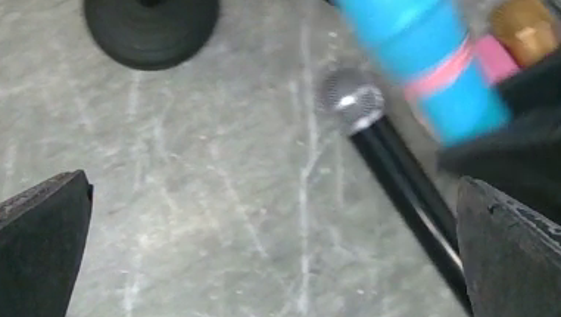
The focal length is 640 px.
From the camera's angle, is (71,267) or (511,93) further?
(511,93)

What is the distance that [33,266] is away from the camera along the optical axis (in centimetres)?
12.1

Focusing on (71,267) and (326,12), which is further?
(326,12)

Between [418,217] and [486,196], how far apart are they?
0.378m

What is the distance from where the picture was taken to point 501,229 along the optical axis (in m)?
0.116

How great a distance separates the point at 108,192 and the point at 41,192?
0.386 m

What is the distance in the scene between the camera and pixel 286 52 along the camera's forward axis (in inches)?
20.63

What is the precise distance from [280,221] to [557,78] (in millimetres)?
286

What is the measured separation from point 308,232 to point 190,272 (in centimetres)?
9.7

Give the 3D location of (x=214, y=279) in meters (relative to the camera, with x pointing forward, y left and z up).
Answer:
(0.503, 0.051, -0.093)

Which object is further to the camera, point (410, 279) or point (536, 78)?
point (410, 279)

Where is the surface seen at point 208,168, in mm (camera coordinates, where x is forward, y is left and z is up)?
(511, 57, -7)

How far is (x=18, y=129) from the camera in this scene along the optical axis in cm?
50.6

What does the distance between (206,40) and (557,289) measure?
0.452 meters

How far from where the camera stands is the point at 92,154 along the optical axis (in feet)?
1.664

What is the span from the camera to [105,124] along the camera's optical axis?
0.510 m

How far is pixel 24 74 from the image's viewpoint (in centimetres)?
51.0

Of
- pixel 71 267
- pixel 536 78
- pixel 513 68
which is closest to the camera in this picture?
pixel 71 267

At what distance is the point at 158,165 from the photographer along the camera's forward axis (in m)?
0.509

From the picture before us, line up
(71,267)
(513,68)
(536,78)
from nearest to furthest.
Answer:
1. (71,267)
2. (536,78)
3. (513,68)

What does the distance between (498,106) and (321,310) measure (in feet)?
0.893

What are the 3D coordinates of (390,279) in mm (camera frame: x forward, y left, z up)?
(510, -88, -95)

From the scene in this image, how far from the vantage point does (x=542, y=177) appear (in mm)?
253
